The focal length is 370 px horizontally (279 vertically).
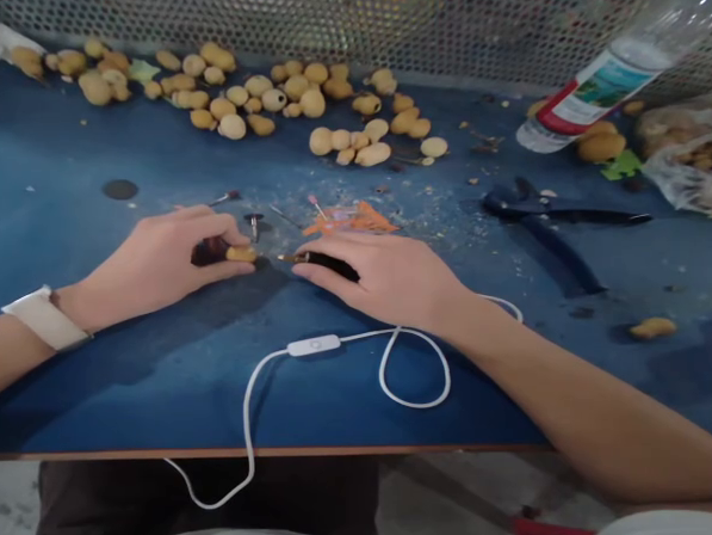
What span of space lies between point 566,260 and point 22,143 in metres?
0.583

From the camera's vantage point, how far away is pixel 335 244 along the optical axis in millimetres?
309

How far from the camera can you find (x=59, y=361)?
8.95 inches

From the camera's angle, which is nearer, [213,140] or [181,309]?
[181,309]

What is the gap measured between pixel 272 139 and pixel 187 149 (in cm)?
9.8

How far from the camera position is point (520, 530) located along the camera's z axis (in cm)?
107.6

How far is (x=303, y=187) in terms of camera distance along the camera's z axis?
1.343ft

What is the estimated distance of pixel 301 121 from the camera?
47.1cm

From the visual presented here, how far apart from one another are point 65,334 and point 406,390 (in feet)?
0.862

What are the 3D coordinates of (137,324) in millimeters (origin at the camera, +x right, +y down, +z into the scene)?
(-173, 58, 261)

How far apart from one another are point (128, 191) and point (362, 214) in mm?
234

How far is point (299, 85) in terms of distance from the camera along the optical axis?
0.466 meters

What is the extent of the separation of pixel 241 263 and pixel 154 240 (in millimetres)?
80

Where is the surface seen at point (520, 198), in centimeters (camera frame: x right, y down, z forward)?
(16.7, -9.3, 47.7)

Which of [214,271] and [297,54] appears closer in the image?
[214,271]

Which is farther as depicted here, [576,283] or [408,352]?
[576,283]

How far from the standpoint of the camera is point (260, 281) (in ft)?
1.061

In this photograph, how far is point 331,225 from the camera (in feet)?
1.274

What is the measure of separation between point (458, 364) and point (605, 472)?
0.127 meters

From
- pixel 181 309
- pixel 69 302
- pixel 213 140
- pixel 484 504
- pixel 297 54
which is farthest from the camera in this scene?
pixel 484 504

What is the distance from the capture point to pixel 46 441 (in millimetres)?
199

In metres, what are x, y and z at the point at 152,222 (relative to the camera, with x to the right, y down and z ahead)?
(-0.146, -0.045, 0.250)

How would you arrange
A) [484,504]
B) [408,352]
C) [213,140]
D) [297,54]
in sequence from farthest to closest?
[484,504] → [297,54] → [213,140] → [408,352]
